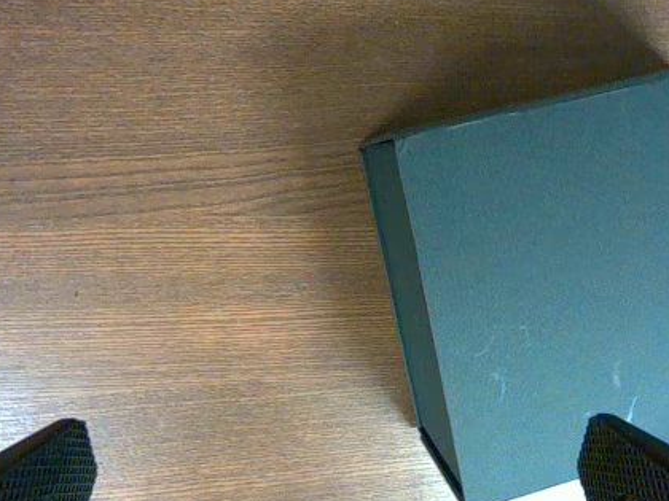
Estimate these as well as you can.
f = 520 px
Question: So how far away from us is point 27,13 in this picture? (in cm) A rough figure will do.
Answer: Around 27 cm

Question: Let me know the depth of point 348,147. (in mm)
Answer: Around 295 mm

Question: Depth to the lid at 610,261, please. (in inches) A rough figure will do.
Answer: Around 9 in

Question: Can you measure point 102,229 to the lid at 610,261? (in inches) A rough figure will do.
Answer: Around 10 in

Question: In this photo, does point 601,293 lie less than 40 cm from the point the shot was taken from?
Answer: Yes

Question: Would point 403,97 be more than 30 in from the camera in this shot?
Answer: No

